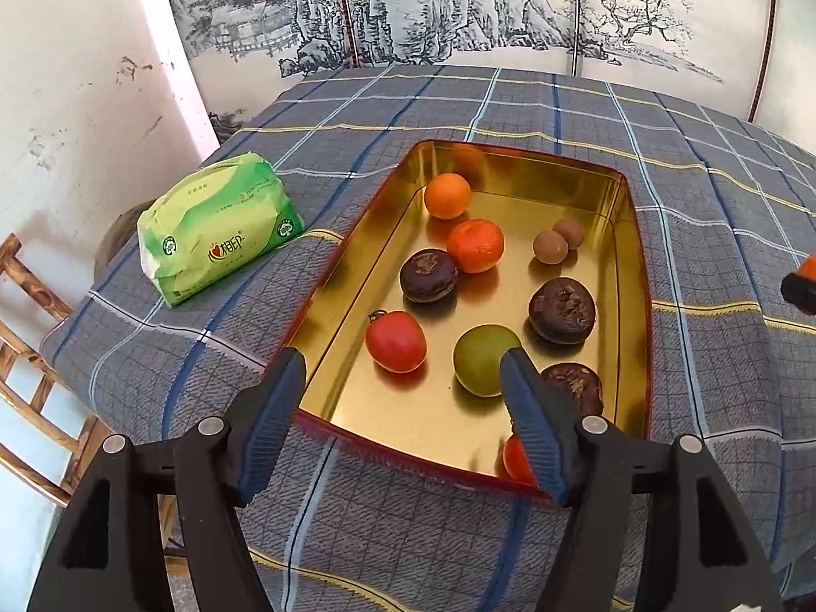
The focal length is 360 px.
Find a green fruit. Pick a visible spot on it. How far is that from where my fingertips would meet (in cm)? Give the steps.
Where the fingertips would meet: pixel (402, 355), depth ≈ 13.1 cm
Green fruit: pixel (482, 358), depth ≈ 17.1 cm
Forward = object depth − fingertip depth = 17.1 − 13.1 = 4.0 cm
Right of the fingertips ≈ 3.9 cm
Down from the fingertips ≈ 1.3 cm
Distance = √(forward² + right² + down²) = √(4.0² + 3.9² + 1.3²) = 5.7 cm
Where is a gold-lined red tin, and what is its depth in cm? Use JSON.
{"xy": [633, 238], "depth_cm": 20.1}
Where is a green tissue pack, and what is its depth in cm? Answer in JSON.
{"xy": [220, 229], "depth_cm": 24.7}
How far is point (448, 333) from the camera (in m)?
0.219
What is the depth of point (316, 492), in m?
0.157
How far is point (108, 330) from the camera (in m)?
0.243
